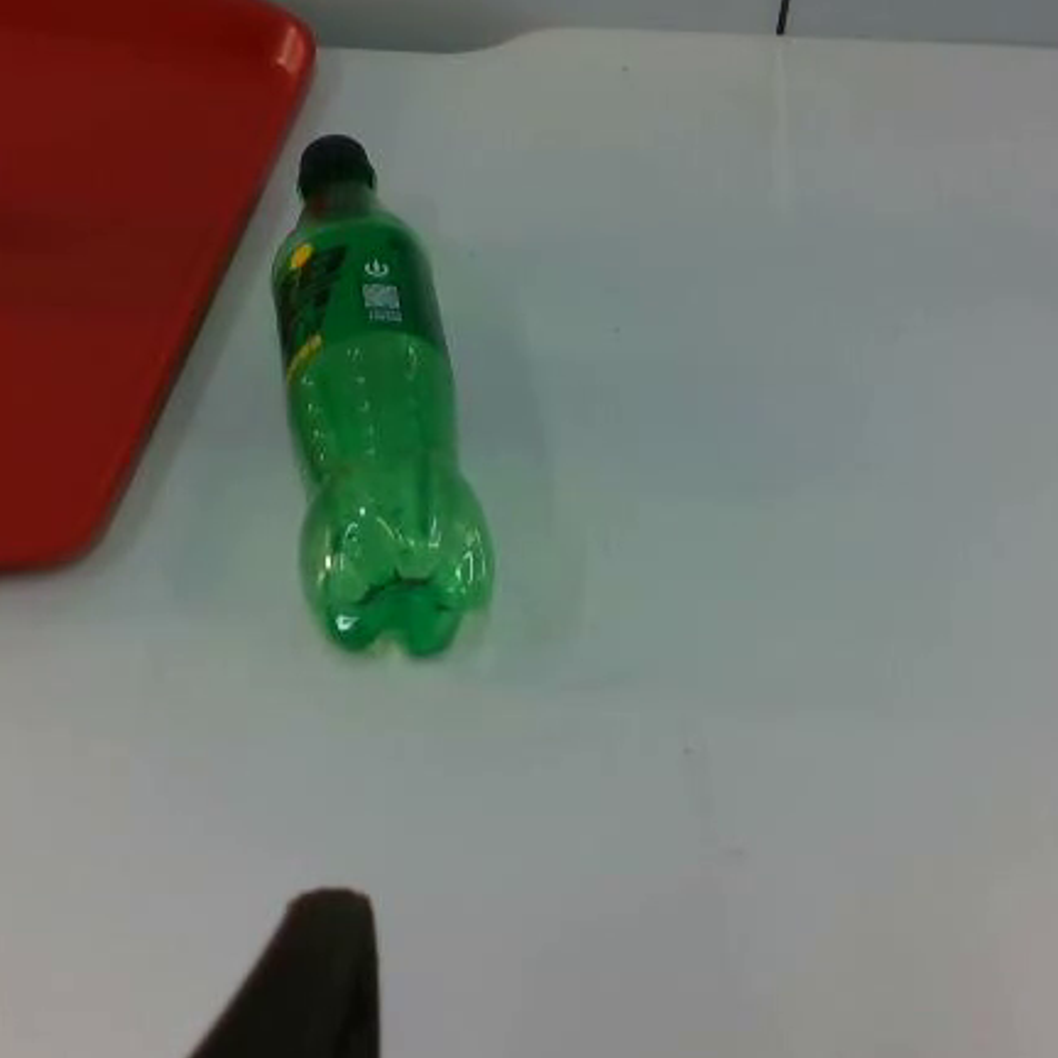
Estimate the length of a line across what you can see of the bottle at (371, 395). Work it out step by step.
Actual size ~ 5.6 cm
Edge pixels: (290, 404), (453, 388)
Size in the image = sqrt((453 - 290)**2 + (404 - 388)**2) = 164 px
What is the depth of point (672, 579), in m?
0.508
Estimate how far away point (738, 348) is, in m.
0.583
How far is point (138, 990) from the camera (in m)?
0.414
